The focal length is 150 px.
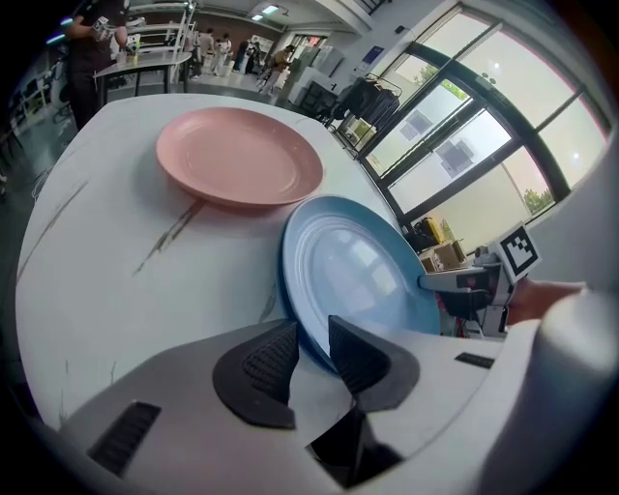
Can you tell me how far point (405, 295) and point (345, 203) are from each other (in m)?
0.156

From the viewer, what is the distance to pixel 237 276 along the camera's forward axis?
5.30 inches

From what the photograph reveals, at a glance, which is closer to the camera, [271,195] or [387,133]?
[271,195]

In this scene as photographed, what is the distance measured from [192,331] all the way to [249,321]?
0.167 ft

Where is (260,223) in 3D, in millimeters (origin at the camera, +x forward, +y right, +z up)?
(171, -61, 27)

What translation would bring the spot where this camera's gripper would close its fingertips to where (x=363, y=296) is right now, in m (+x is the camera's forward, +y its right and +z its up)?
(0.049, 0.052, -0.005)

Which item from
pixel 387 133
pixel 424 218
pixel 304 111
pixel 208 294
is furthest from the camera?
pixel 304 111

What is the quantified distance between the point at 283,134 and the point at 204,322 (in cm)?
33.3

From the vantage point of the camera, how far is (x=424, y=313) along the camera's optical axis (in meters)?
0.189

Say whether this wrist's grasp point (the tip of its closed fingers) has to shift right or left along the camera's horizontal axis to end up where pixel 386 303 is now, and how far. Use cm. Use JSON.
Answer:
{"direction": "right", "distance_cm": 8.8}

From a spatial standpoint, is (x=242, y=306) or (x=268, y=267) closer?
(x=242, y=306)

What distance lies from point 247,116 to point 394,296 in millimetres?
404

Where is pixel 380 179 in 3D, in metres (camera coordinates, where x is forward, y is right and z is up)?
(2.490, 1.313, 1.272)

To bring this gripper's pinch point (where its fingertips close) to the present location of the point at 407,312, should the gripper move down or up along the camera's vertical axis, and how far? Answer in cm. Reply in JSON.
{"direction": "down", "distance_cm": 5.1}

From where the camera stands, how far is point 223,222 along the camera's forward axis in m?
0.148

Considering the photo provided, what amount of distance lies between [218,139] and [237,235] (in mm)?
194

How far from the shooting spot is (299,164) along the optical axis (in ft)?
0.830

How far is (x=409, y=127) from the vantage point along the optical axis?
1.824 meters

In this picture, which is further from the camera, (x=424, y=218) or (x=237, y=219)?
(x=424, y=218)

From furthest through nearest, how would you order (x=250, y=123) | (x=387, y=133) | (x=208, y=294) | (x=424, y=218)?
1. (x=387, y=133)
2. (x=424, y=218)
3. (x=250, y=123)
4. (x=208, y=294)

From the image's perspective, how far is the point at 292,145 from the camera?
0.852ft

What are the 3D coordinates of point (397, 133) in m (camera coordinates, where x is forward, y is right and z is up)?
(2.018, 1.554, 2.021)

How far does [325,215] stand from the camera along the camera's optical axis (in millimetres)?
159

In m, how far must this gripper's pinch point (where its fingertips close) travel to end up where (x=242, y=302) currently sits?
0.075

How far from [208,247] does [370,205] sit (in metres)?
0.354

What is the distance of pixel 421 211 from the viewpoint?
81.82 inches

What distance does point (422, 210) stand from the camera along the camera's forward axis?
2065 millimetres
